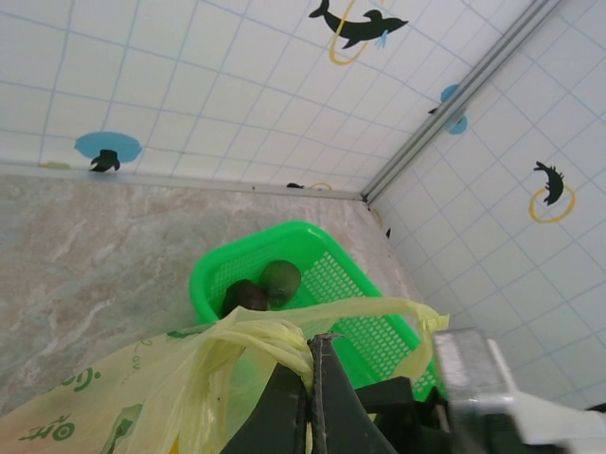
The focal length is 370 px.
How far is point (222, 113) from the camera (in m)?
0.593
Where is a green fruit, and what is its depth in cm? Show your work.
Position in the image: (280, 276)
Edge pixels: (271, 262), (290, 300)
Apparent size = √((290 − 271)² + (300 − 262)²) = 42 px
Physical size ≈ 6.2 cm
Depth = focal length × physical size / apparent size = 370 × 6.2 / 42 = 54.6 cm
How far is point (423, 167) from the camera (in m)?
0.884
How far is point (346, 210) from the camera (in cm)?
85.7
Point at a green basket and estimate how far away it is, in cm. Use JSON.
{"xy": [375, 344], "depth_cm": 55.2}
